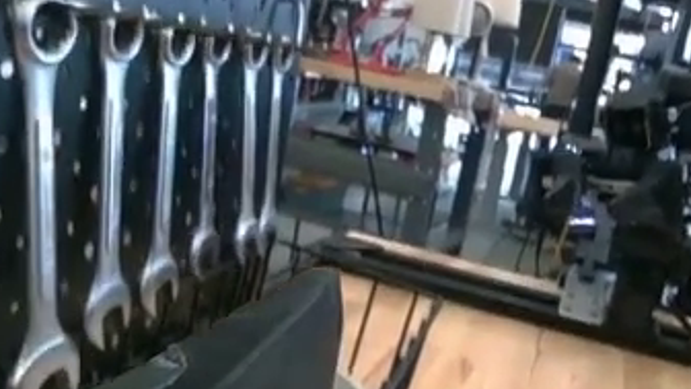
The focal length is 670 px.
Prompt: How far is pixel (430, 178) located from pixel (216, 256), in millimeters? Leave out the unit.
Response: 1919

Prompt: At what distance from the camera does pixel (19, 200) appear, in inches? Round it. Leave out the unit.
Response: 11

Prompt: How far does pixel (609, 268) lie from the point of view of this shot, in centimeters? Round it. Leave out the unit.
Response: 69

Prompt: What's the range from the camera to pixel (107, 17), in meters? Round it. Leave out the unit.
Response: 0.27

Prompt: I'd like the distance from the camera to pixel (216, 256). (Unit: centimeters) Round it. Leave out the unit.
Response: 41

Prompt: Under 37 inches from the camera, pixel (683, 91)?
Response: Yes

